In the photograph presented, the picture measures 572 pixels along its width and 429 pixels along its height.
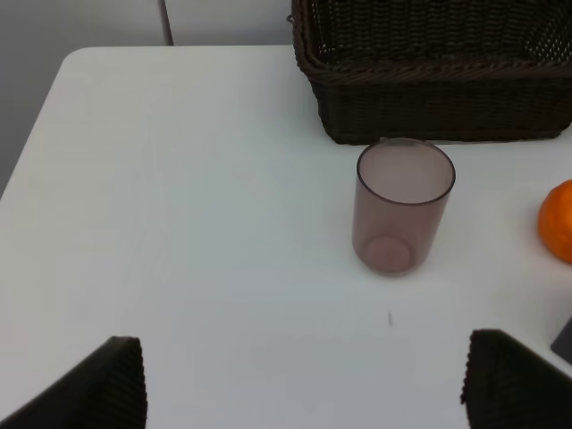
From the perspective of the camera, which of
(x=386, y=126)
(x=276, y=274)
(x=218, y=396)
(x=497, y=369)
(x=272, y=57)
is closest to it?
(x=497, y=369)

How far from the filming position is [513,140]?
53.8 cm

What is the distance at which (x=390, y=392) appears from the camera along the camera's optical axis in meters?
0.375

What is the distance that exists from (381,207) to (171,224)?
7.65 inches

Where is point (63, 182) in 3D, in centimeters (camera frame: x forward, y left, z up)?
(50.5, 21.1, 3.3)

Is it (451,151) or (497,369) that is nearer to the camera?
(497,369)

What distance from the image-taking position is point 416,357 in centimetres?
39.2

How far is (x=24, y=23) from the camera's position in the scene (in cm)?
64.9

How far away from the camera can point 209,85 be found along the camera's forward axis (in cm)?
59.8

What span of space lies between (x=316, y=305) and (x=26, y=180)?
29.7 cm

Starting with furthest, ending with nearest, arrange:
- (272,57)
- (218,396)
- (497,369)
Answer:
1. (272,57)
2. (218,396)
3. (497,369)

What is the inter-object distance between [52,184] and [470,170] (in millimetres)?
390

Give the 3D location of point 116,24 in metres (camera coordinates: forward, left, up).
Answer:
(0.652, 0.208, 0.231)

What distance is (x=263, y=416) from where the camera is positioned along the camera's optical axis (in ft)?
1.198

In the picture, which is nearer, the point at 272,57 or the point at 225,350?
the point at 225,350

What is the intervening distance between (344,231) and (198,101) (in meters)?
0.229

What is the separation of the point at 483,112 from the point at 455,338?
21.5cm

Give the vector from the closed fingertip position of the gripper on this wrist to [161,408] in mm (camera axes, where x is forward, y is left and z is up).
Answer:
(245, 91, -99)

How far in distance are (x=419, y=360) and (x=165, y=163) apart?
294 millimetres

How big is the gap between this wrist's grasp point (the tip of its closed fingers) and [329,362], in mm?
278

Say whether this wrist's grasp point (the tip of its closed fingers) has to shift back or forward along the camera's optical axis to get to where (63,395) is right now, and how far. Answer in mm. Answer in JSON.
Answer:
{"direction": "back", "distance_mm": 31}

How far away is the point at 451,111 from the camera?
1.626 feet

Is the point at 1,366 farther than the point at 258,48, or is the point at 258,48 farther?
the point at 258,48

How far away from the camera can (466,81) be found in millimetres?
458

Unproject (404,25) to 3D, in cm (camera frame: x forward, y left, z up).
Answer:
(60.4, -12.5, 21.3)

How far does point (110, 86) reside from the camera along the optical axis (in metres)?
0.597

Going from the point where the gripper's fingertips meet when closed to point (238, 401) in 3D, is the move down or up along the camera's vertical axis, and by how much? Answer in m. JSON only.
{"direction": "down", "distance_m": 0.095}
